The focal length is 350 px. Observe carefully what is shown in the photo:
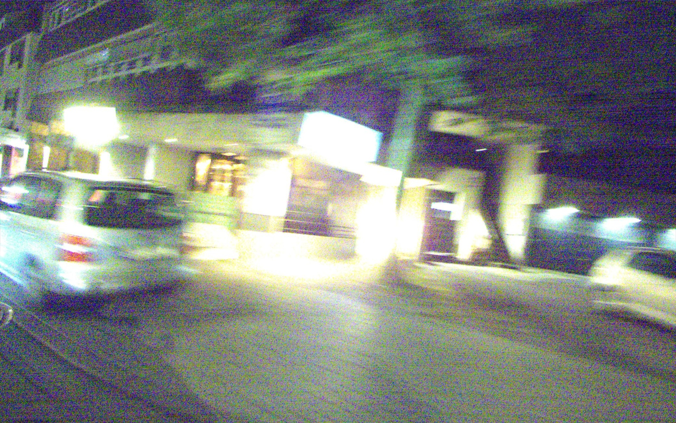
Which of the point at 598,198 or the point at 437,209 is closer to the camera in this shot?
the point at 598,198

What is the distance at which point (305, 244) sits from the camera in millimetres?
9529

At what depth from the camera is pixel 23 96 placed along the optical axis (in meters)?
20.2

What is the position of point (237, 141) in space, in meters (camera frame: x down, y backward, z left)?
(-1.77, -8.03, 2.35)

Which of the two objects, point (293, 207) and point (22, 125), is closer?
point (293, 207)

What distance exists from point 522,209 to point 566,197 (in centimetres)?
162

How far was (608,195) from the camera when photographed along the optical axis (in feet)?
43.4

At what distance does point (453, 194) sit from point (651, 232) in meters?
7.81

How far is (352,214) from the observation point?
13.0 metres

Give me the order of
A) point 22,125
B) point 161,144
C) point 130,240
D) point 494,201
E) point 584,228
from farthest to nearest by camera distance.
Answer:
point 22,125 > point 494,201 > point 584,228 > point 161,144 > point 130,240

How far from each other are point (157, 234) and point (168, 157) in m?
8.44

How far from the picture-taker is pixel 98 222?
12.9ft

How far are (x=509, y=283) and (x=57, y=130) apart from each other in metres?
22.2

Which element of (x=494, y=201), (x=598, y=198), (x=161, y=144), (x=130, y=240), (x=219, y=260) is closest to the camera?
(x=130, y=240)

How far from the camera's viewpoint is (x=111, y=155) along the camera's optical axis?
1359 cm

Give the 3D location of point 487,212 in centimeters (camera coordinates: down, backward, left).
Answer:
(-41, -1741, -743)

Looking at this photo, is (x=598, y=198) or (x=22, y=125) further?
(x=22, y=125)

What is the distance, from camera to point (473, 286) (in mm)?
9364

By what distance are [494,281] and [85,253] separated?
10.3m

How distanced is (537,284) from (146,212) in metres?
11.0

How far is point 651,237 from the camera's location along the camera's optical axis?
14.0 metres

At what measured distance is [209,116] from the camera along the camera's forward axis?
27.8 ft

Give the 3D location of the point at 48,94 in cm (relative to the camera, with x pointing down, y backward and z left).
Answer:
(-659, -1883, 1580)
